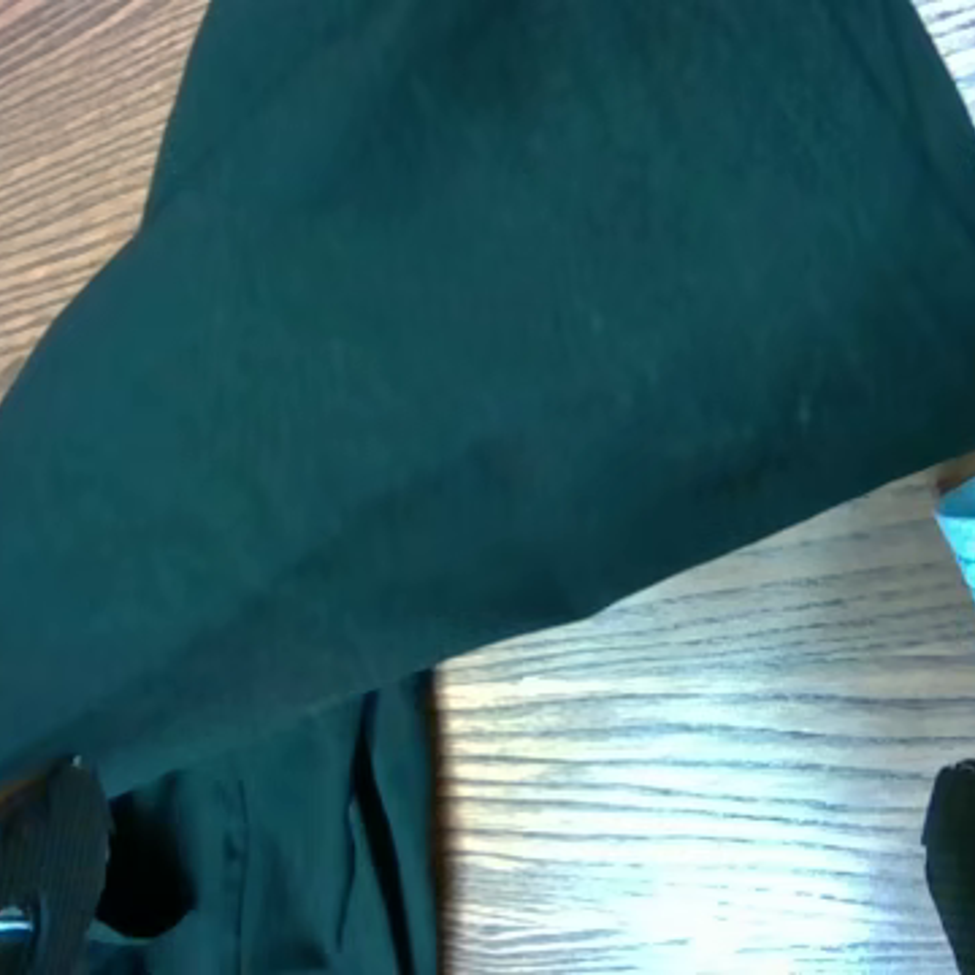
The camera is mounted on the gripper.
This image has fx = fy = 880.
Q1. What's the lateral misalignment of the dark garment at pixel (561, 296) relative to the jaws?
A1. right: 1.1 centimetres

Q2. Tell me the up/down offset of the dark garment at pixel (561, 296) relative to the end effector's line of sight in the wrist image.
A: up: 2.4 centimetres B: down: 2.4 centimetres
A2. A

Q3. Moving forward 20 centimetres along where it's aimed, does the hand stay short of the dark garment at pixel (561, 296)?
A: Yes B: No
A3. B

